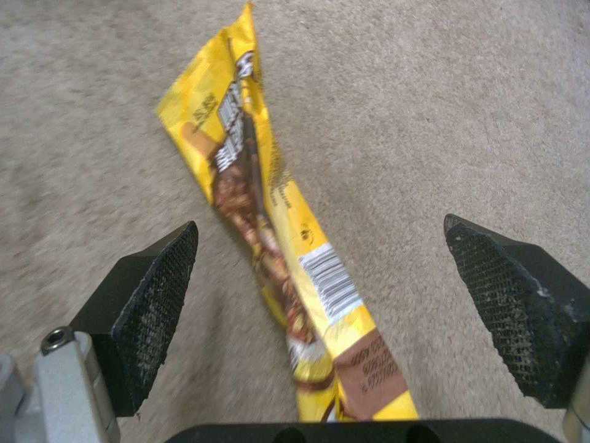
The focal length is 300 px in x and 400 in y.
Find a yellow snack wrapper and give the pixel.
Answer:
(246,184)

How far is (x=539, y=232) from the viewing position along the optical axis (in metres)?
0.278

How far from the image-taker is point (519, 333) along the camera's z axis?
0.089 m
